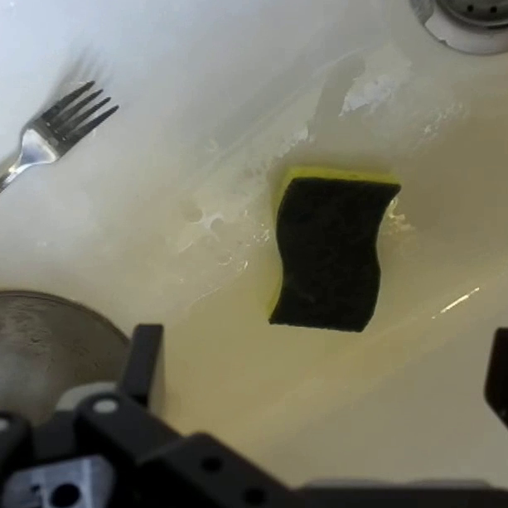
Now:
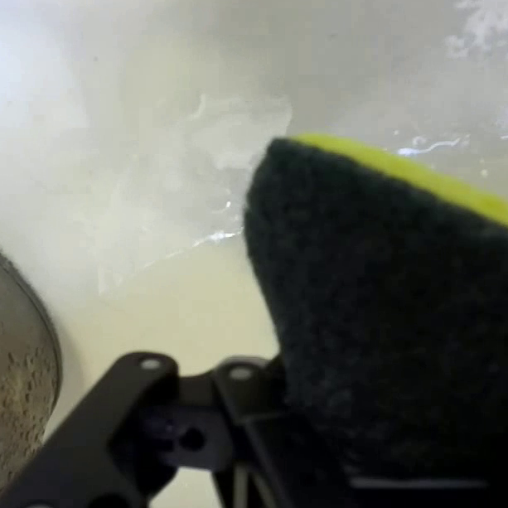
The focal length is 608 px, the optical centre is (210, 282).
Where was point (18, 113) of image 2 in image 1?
[100, 233]
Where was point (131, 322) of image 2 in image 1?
[184, 336]
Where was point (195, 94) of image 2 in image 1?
[191, 199]
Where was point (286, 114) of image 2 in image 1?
[241, 197]
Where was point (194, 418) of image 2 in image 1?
on the gripper
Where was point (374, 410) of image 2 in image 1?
on the gripper
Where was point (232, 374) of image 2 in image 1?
on the gripper
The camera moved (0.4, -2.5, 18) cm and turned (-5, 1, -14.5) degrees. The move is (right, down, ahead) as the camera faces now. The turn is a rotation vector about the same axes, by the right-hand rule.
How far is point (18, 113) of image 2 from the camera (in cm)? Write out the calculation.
Same point in image 1: (100, 233)
Lens distortion: small
Without the rotation = (100, 233) rotated by (5, -1, 14.5) degrees = (110, 152)
Disparity in x = 110 - 18 = 92 px
Pixels from centre = 110 - 210 = -100 px
Depth = (focal length · move right - pixels from centre · move ahead) / disparity = (608 · 0.4 - (-100) · 18) / 92 = (243.2 - (-1800)) / 92 = 2043.2 / 92 = 22.2 cm
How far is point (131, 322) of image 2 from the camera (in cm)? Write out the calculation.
Same point in image 1: (184, 336)
Lens distortion: small
Without the rotation = (184, 336) rotated by (5, -1, 14.5) degrees = (168, 274)
Disparity in y = 274 - 322 = -48 px
Pixels from centre = 274 - 282 = -8 px
Depth = (focal length · move down - pixels from centre · move ahead) / disparity = (608 · (-2.5) - (-8) · 18) / (-48) = (-1520 - (-144)) / (-48) = -1376 / (-48) = 28.7 cm
